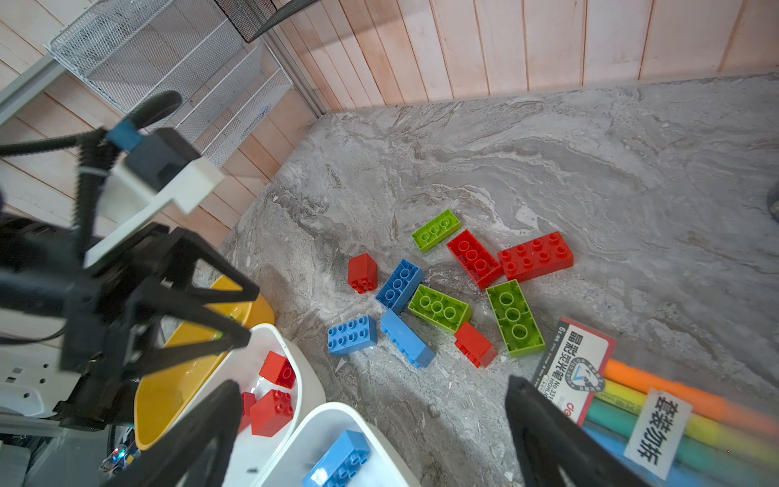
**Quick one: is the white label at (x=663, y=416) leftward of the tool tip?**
no

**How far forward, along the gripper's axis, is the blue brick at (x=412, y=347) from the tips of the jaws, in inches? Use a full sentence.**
Ignoring sideways offset, the blue brick at (x=412, y=347) is ahead of the fingertips along the tool axis by 5.8 inches.

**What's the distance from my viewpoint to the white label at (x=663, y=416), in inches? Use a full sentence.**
Relative to the camera, the white label at (x=663, y=416) sits at a depth of 7.4 inches.

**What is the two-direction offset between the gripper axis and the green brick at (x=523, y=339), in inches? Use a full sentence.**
The in-plane displacement from the gripper axis to the green brick at (x=523, y=339) amounts to 5.7 inches to the right and 4.1 inches down.

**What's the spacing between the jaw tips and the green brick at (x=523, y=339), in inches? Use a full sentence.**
The gap from the gripper tips to the green brick at (x=523, y=339) is around 8.5 inches.

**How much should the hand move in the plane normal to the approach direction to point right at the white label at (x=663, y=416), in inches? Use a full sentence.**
To center the white label at (x=663, y=416) on the tool axis, the gripper moves 8.0 inches to the right and 3.9 inches down.

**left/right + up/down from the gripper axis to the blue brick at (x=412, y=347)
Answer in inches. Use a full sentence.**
Aligning the claw with the blue brick at (x=412, y=347) in the tool frame takes 1.8 inches to the right and 5.5 inches down.

